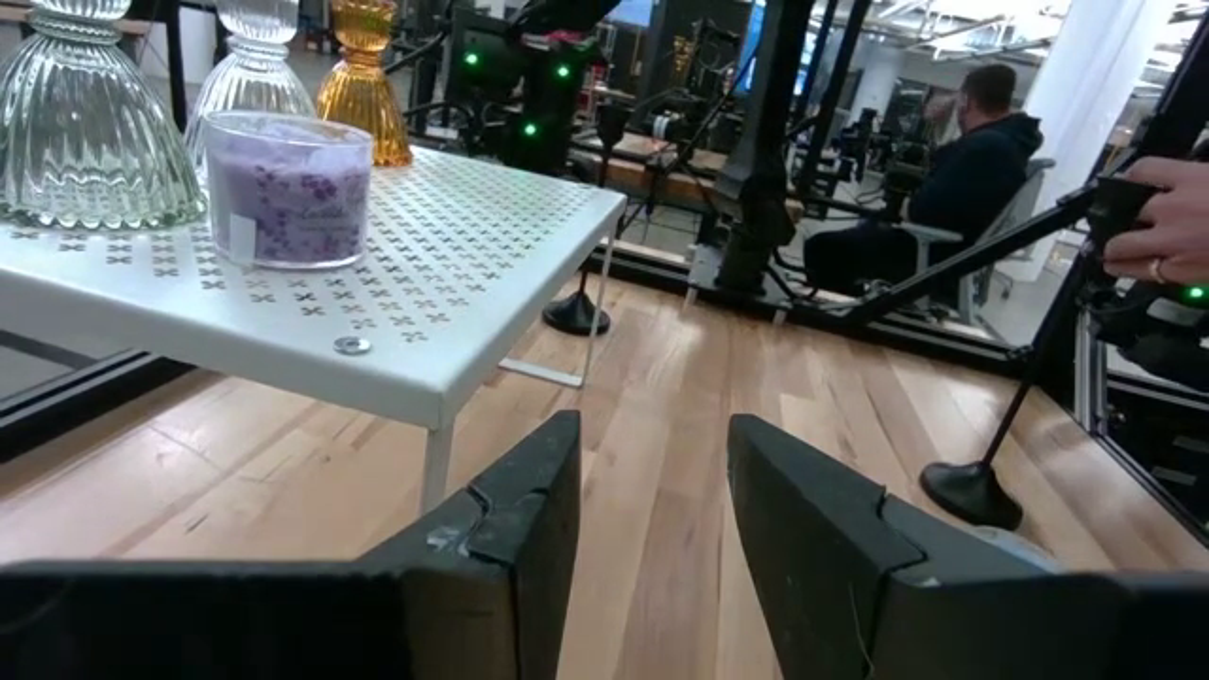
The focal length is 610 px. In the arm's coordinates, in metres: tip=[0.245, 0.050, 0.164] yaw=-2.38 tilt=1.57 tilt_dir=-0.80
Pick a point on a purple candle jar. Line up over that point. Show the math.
Purple candle jar: at (288, 161)
Going straight down, the gripper lands: below the picture
Gap right in the picture ≈ -0.126 m
Gap up in the picture ≈ 0.116 m
Picture right, in the arm's axes = (cos(yaw), sin(yaw)) = (cos(-2.38), sin(-2.38)) = (-0.724, -0.690)
Picture up, in the arm's axes = (-sin(yaw), cos(yaw)) = (0.690, -0.724)
Move = gap right * picture right + gap up * picture up = -0.126 * (-0.724, -0.690) + 0.116 * (0.690, -0.724) = (0.171, 0.003) m
Target = tip + move = (0.245, 0.050) + (0.171, 0.003) = (0.416, 0.053) m
Length of the move = sqrt(0.171^2 + 0.003^2) = 0.171 m
Lined up to begin with (within 0.02 m)? 0.171 >= 0.02, so no
